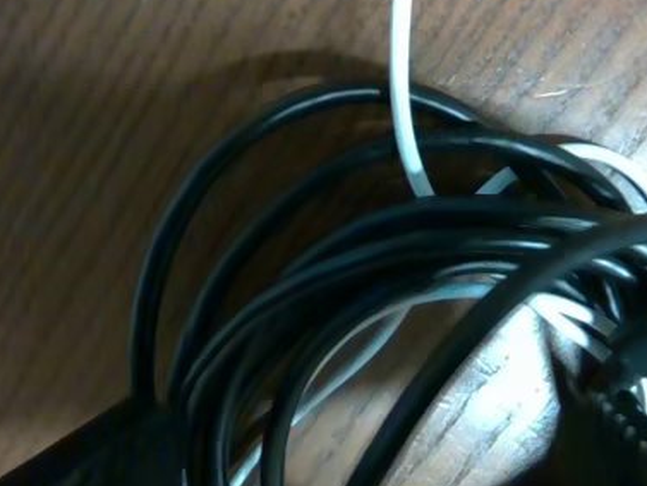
Operator: If you measured from the camera, would point (462, 406) or point (103, 421) be closer?
Robot: Point (103, 421).
Operator: If you measured from the camera, would point (366, 14) or point (421, 431) be closer?
Robot: Point (366, 14).
Operator: Please tell me the depth of point (421, 359) as seen from the camera.
Robot: 119 mm.
Operator: For this image, determine the depth of point (232, 273).
Robot: 107 mm.
Operator: Determine the distance from point (462, 406) to point (103, 421).
Robot: 75 mm.
Operator: Depth of point (84, 105) from the viewer?
Robot: 109 mm.
